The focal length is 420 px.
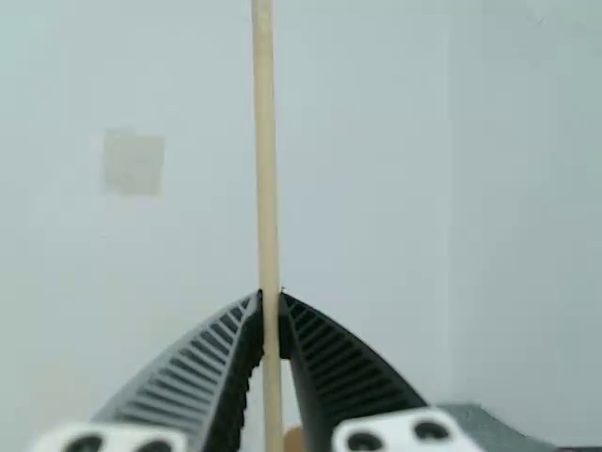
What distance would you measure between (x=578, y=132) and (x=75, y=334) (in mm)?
598

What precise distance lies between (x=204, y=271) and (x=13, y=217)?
17.7 cm

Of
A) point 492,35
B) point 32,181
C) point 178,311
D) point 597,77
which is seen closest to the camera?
point 32,181

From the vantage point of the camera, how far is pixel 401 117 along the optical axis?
589mm

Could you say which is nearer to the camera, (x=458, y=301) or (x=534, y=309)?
(x=534, y=309)

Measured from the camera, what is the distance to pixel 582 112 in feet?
1.692

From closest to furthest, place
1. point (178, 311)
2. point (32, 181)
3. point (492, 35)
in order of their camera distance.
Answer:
1. point (32, 181)
2. point (178, 311)
3. point (492, 35)

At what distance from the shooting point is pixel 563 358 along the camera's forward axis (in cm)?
53.9

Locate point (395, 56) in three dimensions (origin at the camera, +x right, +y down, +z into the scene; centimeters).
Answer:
(13.1, -23.3, 58.4)

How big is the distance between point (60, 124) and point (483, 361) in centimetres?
61.1

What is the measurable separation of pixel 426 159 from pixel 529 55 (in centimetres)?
18.3

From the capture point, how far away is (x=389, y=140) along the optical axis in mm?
581

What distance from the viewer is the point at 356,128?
556 mm

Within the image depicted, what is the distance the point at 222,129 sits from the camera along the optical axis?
463 mm

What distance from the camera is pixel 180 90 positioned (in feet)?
1.453

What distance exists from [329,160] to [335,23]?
174 millimetres

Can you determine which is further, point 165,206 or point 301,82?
point 301,82

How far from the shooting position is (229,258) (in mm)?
462

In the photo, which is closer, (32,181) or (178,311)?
(32,181)

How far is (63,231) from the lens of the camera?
0.389 metres

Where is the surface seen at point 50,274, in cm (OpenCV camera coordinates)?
(-22.3, 4.3, 38.2)

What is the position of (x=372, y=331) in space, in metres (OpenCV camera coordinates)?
(0.098, 0.143, 0.575)

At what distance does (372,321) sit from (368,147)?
234 mm
